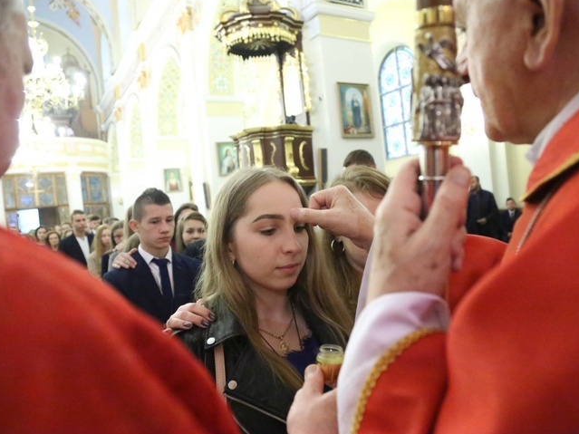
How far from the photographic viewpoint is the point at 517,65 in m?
0.76

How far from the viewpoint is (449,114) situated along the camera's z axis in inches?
30.3

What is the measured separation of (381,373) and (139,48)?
14476mm

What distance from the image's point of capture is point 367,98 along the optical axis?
24.2 feet

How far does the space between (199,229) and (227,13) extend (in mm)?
3947

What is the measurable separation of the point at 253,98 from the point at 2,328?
516 inches

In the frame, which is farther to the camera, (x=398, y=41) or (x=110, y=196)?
(x=110, y=196)

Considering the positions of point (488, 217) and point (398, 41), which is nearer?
point (488, 217)

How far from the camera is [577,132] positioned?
719 millimetres

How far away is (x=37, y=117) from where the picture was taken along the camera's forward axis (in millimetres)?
12152

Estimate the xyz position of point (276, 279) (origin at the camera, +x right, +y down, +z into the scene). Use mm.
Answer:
(-48, 237, 1896)

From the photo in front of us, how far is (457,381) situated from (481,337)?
69mm

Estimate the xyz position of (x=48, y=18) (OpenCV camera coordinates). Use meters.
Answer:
(-11.01, -9.06, 22.79)

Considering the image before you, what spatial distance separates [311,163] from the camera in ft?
23.3

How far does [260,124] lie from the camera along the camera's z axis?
13.6 metres

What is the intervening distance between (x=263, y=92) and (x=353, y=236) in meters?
12.6

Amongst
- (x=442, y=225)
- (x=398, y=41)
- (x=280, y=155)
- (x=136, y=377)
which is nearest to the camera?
(x=136, y=377)

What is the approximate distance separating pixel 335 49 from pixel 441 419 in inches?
277

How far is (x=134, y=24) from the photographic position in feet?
47.9

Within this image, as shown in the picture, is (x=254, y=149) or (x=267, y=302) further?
(x=254, y=149)

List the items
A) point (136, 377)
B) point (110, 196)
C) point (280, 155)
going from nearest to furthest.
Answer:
point (136, 377) < point (280, 155) < point (110, 196)

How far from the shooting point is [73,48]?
23778 millimetres

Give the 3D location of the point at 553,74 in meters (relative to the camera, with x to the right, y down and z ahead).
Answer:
(0.40, -0.21, 0.75)
